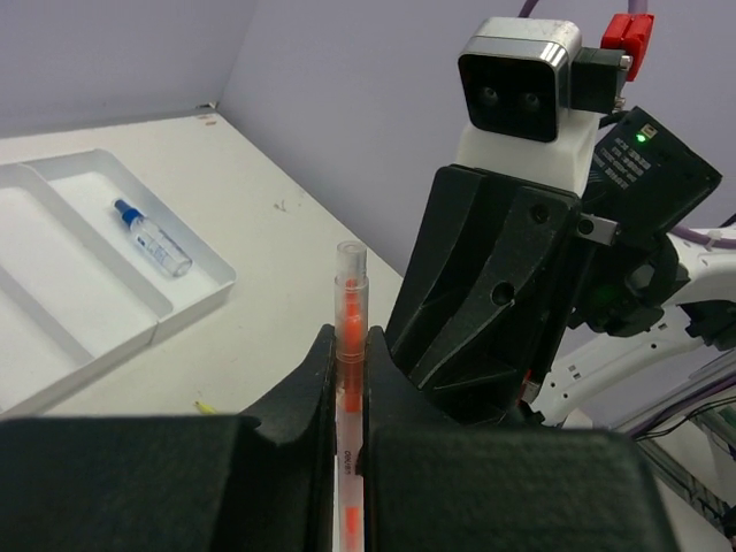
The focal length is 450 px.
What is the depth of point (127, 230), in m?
0.58
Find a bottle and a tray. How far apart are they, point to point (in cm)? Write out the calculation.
Bottle: at (151, 237), depth ≈ 57.0 cm
Tray: at (69, 334), depth ≈ 43.9 cm
Gap across the image ≈ 10.9 cm
Depth gap = 57.0 - 43.9 = 13.1 cm
Distance = sqrt(gap across the image^2 + depth gap^2) = sqrt(10.9^2 + 13.1^2) = 17.0 cm
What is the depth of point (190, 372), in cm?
50.5
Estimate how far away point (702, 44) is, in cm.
59.6
